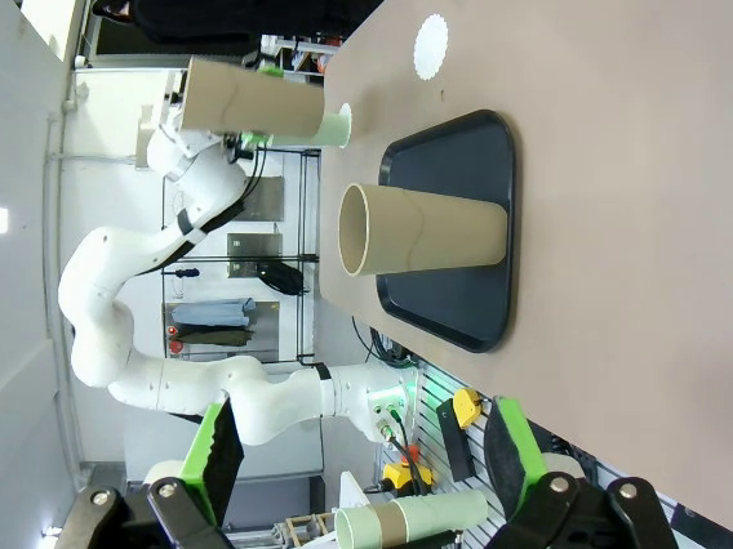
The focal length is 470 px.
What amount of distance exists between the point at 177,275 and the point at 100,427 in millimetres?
1672

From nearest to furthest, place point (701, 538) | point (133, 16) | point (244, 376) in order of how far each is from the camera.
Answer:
point (701, 538) < point (244, 376) < point (133, 16)

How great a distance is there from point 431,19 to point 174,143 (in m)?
0.41

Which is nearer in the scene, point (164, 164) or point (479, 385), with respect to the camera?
point (479, 385)

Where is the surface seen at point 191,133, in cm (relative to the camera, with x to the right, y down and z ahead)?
(-24.9, -20.4, 62.2)

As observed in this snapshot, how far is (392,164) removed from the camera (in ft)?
2.37

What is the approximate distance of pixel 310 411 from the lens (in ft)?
3.09

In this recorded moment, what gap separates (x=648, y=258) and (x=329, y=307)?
3.70m

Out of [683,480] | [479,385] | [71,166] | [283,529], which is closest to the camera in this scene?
[683,480]

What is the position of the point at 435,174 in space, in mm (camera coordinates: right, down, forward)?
(90, -130, 598)

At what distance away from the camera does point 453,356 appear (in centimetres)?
56.4

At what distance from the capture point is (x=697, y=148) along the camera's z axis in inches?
9.99

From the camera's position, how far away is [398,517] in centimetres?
65.9

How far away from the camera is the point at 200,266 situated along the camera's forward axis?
387.5 cm

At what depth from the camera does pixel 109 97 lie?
11.735ft

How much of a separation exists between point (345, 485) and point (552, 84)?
1.18 metres

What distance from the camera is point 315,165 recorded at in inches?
165.07

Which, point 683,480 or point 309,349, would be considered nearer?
point 683,480

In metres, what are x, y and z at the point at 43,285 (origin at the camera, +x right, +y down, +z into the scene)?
(-2.726, 0.083, 3.316)

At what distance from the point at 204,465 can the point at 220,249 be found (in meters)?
4.04

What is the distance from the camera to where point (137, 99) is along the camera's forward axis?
3.67 metres

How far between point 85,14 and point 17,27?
4.182 ft

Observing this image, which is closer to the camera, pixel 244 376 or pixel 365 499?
pixel 244 376
